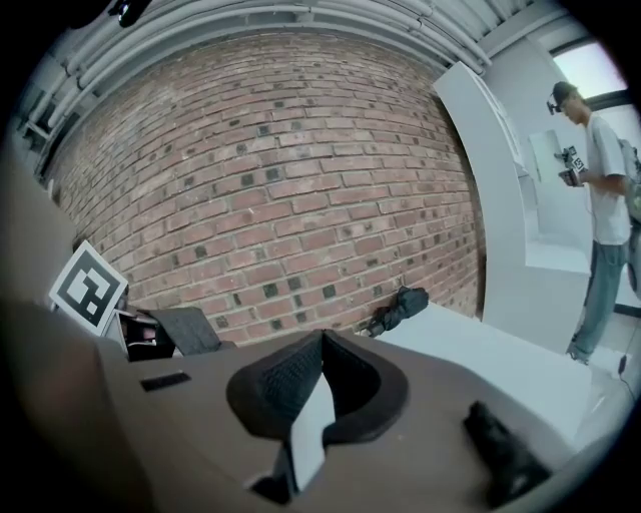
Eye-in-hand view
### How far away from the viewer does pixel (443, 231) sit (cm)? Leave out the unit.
59.7

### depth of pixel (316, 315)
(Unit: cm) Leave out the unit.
48.7

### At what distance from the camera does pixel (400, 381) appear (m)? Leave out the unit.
0.046

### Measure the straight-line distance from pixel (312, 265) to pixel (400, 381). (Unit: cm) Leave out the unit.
43.2

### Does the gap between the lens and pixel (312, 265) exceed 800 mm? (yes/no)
no

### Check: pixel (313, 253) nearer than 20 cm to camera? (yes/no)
no

